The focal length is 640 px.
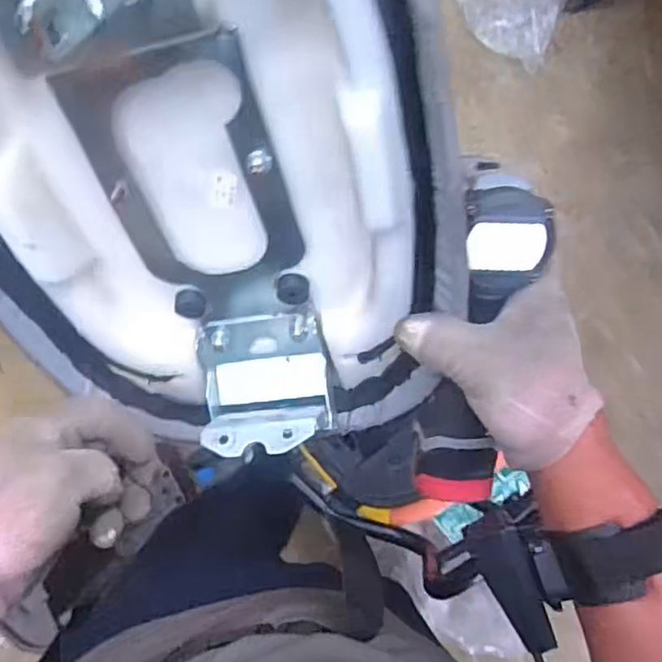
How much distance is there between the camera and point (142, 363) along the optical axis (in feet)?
1.398

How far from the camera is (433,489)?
410 millimetres

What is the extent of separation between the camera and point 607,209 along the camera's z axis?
138.7 cm

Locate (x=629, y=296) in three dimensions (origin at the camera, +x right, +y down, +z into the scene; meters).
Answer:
(0.627, -0.073, 1.386)

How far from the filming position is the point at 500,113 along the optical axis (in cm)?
139.3

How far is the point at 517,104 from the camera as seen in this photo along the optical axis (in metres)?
1.385

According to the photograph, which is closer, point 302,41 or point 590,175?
point 302,41

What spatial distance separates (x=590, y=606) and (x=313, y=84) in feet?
0.978

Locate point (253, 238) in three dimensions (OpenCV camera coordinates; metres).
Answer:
(-0.045, -0.054, 0.368)

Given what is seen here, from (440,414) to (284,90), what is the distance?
206 millimetres

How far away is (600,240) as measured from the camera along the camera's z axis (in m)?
1.390

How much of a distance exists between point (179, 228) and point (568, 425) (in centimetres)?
23.7

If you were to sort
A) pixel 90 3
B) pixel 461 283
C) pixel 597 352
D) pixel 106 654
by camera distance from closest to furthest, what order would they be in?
pixel 90 3
pixel 461 283
pixel 106 654
pixel 597 352

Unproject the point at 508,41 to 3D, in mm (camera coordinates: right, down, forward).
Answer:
(378, -618, 1379)

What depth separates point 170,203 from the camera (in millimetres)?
358

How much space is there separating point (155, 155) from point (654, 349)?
1265mm

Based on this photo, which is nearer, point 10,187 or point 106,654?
point 10,187

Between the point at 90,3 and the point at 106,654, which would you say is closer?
the point at 90,3

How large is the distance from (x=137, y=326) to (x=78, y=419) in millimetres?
77

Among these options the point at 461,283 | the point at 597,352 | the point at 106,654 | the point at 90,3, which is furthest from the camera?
the point at 597,352

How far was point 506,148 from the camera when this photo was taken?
138.0cm

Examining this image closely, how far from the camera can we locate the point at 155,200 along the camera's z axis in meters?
0.356

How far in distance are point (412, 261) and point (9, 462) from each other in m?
0.235
